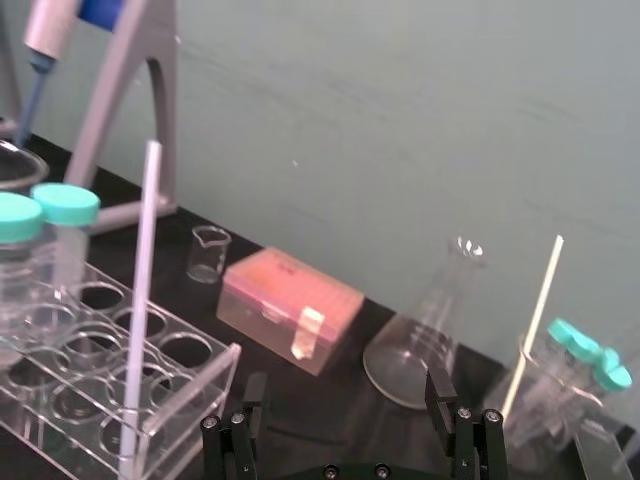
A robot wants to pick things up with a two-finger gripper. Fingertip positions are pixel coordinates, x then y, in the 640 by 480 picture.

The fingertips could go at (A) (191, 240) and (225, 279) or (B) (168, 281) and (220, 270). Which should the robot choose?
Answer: A

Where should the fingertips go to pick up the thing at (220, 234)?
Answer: [[177, 253], [234, 264]]

